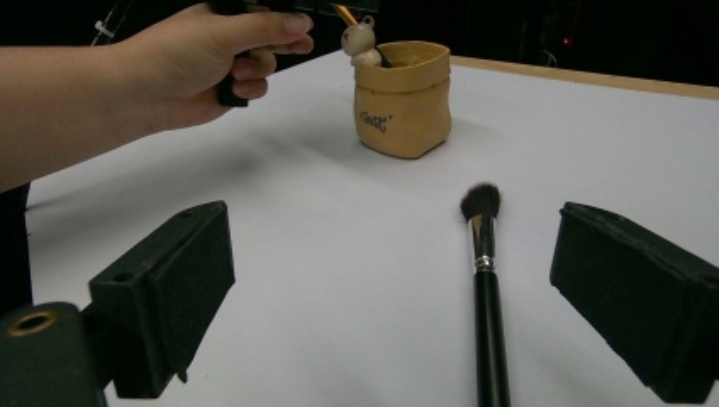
Tell me the width of the pot at (404, 102) in the real world. Give it in cm. Number only.
7.6
which is deeper the brush at (485, 280) or the pot at (404, 102)
pot
